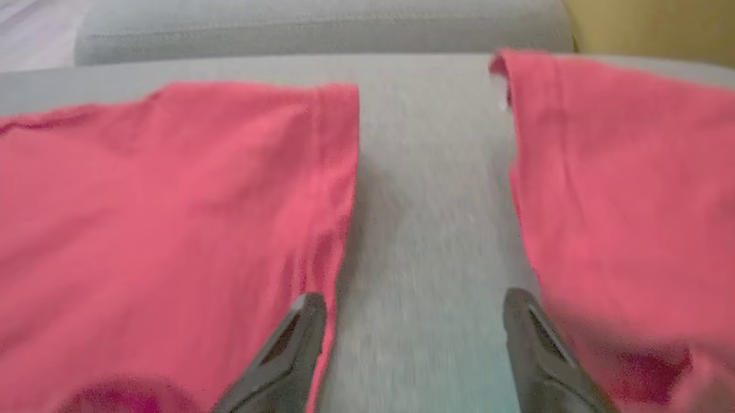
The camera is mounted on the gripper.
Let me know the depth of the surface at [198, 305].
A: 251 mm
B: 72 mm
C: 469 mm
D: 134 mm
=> D
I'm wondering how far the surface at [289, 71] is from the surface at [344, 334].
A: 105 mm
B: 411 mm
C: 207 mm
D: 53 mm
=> C
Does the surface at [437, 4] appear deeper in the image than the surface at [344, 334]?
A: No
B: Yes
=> B
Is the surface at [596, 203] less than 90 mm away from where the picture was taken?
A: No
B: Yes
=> A
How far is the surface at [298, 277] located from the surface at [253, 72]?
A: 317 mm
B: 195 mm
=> B
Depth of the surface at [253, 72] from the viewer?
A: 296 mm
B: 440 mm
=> A
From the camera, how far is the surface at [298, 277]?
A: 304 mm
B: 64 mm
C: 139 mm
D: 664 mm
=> C
